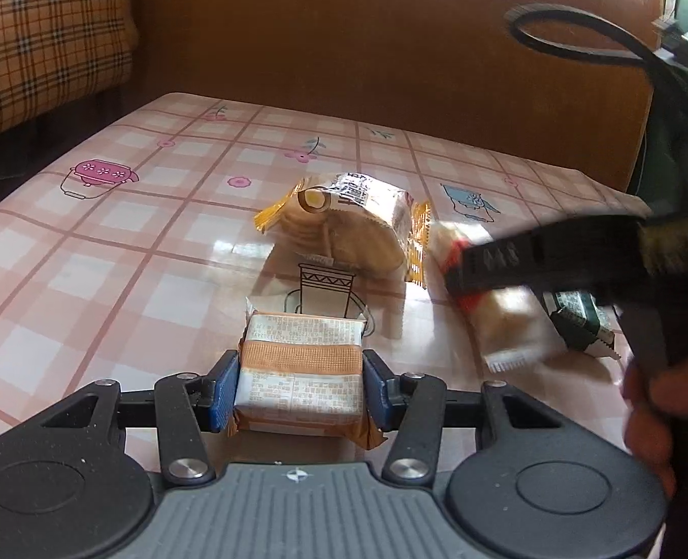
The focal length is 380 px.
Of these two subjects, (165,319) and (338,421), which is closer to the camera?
(338,421)

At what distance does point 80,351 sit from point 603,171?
131.9 centimetres

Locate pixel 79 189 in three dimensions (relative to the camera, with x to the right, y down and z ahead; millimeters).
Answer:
(-231, -80, 268)

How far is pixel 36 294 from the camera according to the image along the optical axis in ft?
0.564

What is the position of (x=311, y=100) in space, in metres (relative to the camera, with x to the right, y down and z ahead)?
(-0.080, -0.475, 0.924)

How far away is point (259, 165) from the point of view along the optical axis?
1.132 feet

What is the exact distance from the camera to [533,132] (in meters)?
0.933

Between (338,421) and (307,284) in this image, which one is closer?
(338,421)

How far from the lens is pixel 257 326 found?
0.139 m

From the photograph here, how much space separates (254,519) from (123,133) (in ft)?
1.516

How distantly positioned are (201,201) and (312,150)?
16.4 centimetres

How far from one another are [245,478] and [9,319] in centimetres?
19.6

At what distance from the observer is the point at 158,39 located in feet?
2.663

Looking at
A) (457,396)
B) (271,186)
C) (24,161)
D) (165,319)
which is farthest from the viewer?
(24,161)

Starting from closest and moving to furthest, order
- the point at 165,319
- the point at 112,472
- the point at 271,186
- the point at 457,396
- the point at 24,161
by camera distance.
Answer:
1. the point at 112,472
2. the point at 457,396
3. the point at 165,319
4. the point at 271,186
5. the point at 24,161

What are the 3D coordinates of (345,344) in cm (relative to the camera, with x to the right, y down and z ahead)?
(0.1, 2.4, 13.8)

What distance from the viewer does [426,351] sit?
0.654ft

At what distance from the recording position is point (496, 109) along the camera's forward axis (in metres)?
0.912

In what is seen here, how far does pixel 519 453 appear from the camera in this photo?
2.52 inches

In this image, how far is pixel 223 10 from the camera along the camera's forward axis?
78.5 centimetres

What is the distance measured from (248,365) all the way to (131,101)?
1118 millimetres

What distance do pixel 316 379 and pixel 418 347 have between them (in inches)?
3.55

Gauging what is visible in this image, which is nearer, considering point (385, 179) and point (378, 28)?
point (385, 179)
